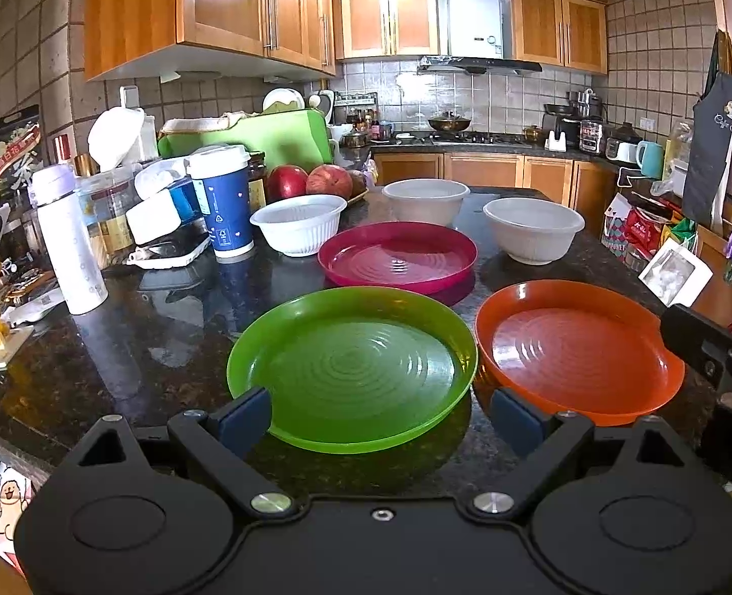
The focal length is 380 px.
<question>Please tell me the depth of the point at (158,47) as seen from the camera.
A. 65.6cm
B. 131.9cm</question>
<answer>A</answer>
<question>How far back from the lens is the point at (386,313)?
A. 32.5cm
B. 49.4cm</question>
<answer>A</answer>
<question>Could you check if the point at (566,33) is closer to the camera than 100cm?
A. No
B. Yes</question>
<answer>A</answer>
